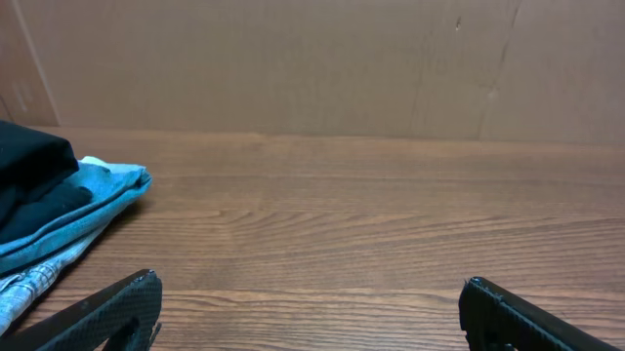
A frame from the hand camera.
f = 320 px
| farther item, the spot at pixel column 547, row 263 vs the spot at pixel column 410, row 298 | spot at pixel column 547, row 263 |
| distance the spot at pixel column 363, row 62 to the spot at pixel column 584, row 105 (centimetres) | 45.3 |
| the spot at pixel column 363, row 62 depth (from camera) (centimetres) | 55.8 |
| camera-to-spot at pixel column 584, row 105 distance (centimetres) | 61.8 |
